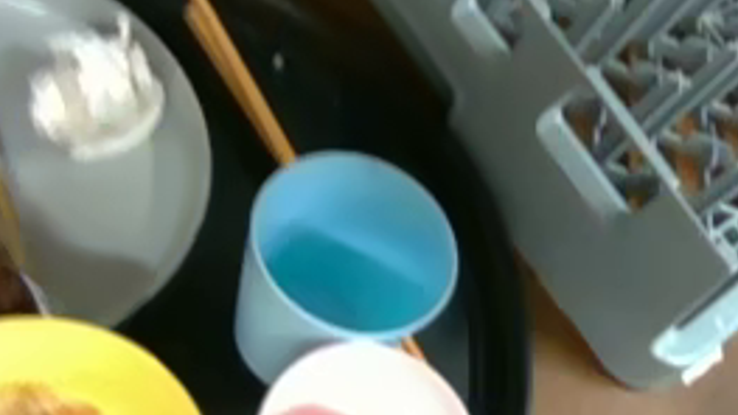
Operator: Check whether the distance from the camera to point (74, 214) exceeds 300mm. Reply YES or NO.
Robot: YES
Operator: please estimate depth for point (71, 371)
Use mm.
Robot: 340
Operator: Point (419, 211) vs point (542, 293), which is nearer the lens?
Robot: point (419, 211)
